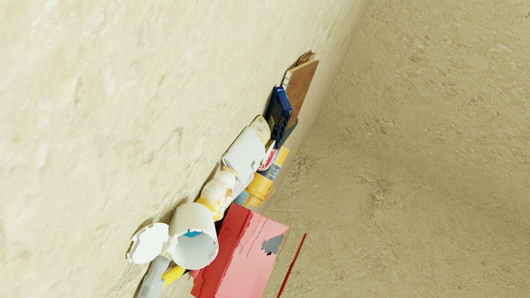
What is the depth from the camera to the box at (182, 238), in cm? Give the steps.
Opposite edges: (131, 240), (218, 241)
True size parallel to the image plane ≈ 13.7 cm
Size in pixels = √((218 − 131)² + (241 − 240)²) = 87 px
Focal length ≈ 380 px
Depth = focal length × true size / size in pixels = 380 × 13.7 / 87 = 59.8 cm
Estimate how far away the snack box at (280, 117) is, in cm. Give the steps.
Opposite edges: (281, 86), (276, 148)
True size parallel to the image plane ≈ 15.6 cm
Size in pixels = √((281 − 276)² + (148 − 86)²) = 62 px
Depth = focal length × true size / size in pixels = 380 × 15.6 / 62 = 95.6 cm
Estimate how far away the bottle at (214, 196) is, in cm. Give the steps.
Opposite edges: (237, 173), (212, 217)
True size parallel to the image plane ≈ 10.0 cm
Size in pixels = √((237 − 212)² + (217 − 173)²) = 51 px
Depth = focal length × true size / size in pixels = 380 × 10.0 / 51 = 74.5 cm
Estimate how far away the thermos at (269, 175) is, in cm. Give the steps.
Opposite edges: (286, 147), (251, 204)
True size parallel to the image plane ≈ 23.5 cm
Size in pixels = √((286 − 251)² + (204 − 147)²) = 67 px
Depth = focal length × true size / size in pixels = 380 × 23.5 / 67 = 133.3 cm
